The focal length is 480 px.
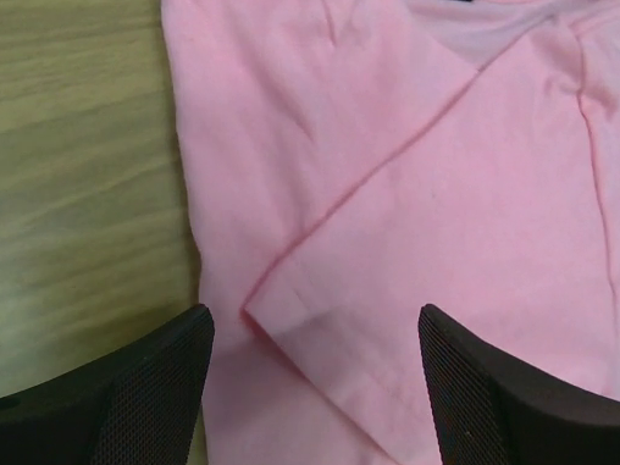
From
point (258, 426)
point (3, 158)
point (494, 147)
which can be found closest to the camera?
point (3, 158)

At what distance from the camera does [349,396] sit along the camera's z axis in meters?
0.179

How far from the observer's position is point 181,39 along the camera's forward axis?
155 millimetres

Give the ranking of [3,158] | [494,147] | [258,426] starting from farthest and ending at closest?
1. [494,147]
2. [258,426]
3. [3,158]

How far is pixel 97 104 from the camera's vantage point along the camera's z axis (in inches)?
5.96

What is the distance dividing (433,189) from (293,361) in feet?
0.285

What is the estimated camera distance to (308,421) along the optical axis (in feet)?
0.566

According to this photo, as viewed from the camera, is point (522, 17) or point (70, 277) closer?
point (70, 277)

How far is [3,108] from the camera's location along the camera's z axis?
14.3 centimetres

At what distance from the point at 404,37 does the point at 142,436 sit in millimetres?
164

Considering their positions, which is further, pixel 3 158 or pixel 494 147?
pixel 494 147

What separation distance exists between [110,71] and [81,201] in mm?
42

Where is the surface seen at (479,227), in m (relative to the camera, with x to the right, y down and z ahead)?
(0.072, -0.002, 0.199)

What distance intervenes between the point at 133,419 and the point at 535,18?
22.6cm

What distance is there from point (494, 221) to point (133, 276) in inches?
5.73

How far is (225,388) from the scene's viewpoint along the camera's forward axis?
0.532 feet

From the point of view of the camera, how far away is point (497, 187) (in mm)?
203

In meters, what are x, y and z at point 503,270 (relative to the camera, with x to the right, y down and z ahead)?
(0.084, 0.017, 0.204)

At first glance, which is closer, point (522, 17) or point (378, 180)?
point (378, 180)

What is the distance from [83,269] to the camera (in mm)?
149

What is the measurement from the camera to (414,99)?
0.617 ft

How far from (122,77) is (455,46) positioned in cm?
13.0

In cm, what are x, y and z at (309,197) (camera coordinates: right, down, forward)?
(0.0, -1.2, 16.8)
